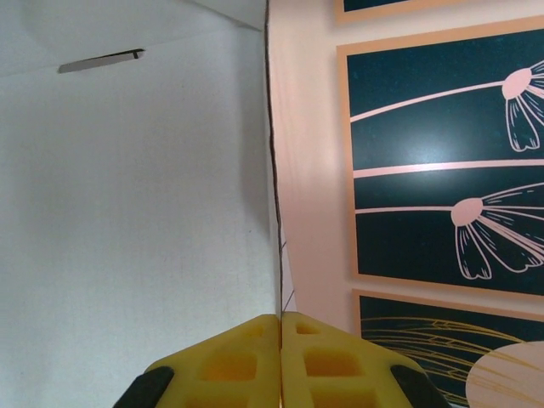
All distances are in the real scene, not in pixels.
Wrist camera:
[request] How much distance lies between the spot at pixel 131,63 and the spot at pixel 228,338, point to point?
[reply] The distance is about 23 centimetres.
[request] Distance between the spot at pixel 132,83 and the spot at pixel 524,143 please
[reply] Straight line: 38 centimetres.
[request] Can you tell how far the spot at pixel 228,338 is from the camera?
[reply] About 8 centimetres from the camera.
